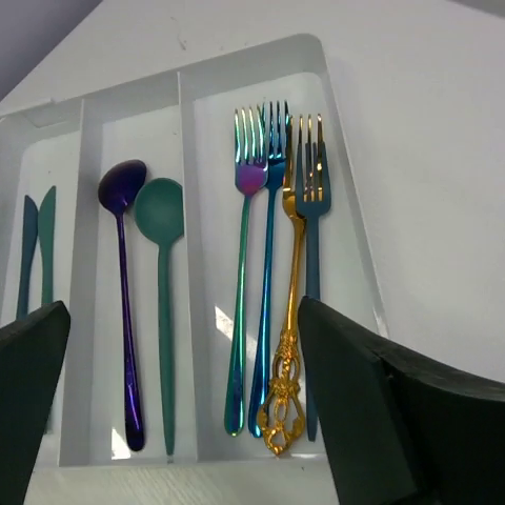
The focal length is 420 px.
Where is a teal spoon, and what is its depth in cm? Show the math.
Pixel: (163, 294)
Endpoints: (157, 178), (169, 455)
Size in the image = √((169 - 157)² + (455 - 178)²) = 277 px
Real size ≈ 17.7 cm
Depth = focal length · real size / size in the image = 420 · 17.7 / 277 = 26.8 cm
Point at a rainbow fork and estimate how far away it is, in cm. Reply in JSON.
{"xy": [241, 284], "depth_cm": 25.9}
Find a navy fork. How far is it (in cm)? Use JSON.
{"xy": [312, 274], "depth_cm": 24.9}
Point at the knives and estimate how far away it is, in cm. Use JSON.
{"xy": [47, 243], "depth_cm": 31.7}
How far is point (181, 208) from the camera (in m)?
0.281
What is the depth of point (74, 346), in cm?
26.9
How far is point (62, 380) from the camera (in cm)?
25.5
